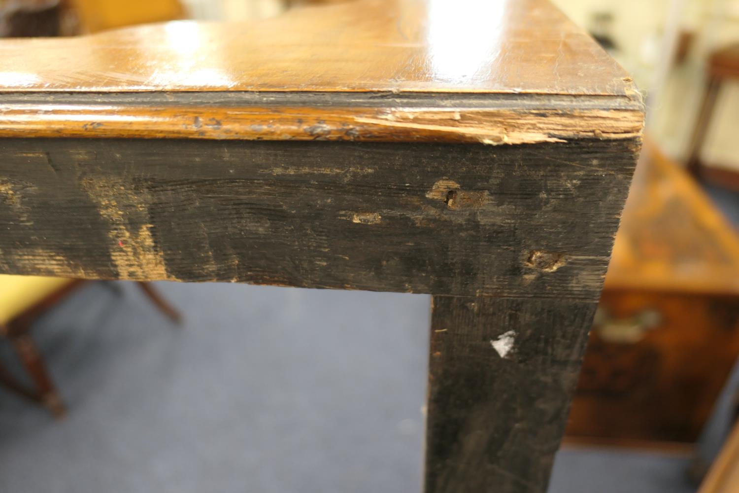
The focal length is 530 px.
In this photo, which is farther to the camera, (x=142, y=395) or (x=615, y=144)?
(x=142, y=395)

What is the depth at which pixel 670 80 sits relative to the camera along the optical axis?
2441 mm

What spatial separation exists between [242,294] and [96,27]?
147 cm

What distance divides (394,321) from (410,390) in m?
0.29

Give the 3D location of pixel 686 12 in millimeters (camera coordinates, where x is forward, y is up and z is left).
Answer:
(2283, 1016, -1378)

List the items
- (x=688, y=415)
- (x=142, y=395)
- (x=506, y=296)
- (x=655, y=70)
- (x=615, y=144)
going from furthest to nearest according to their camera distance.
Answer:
(x=655, y=70), (x=142, y=395), (x=688, y=415), (x=506, y=296), (x=615, y=144)

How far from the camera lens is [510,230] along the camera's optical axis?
11.2 inches

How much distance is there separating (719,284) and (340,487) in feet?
3.04

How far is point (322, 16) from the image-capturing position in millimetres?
487

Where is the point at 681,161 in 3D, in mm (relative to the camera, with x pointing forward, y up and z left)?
(2521, 408, -1496)

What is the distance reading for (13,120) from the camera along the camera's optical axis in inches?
11.1

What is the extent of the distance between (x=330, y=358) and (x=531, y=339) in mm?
1267

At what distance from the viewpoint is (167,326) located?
1.74 metres

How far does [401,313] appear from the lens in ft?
5.66

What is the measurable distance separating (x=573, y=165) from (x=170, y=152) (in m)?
0.21

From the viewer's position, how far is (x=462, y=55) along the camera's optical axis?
0.32 m

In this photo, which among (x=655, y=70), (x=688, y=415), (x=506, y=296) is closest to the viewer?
(x=506, y=296)

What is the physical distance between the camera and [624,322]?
109cm

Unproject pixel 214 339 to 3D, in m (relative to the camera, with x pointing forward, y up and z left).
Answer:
(1.66, -0.30, 0.49)

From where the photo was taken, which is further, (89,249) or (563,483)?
(563,483)

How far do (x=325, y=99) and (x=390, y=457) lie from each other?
3.97 ft

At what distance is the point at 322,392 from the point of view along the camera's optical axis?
1460mm

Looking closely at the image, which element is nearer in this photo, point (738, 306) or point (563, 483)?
point (738, 306)
